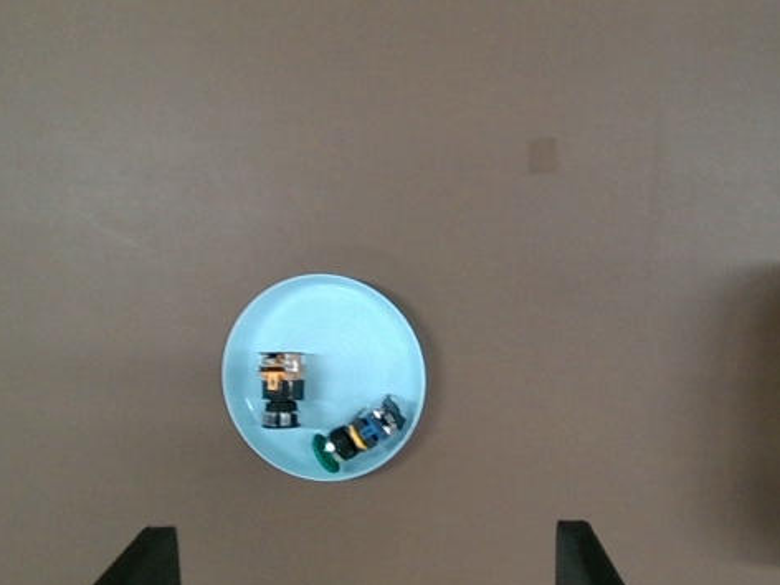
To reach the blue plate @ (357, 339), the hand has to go left.
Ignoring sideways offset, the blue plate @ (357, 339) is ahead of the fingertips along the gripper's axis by 41.1 centimeters.
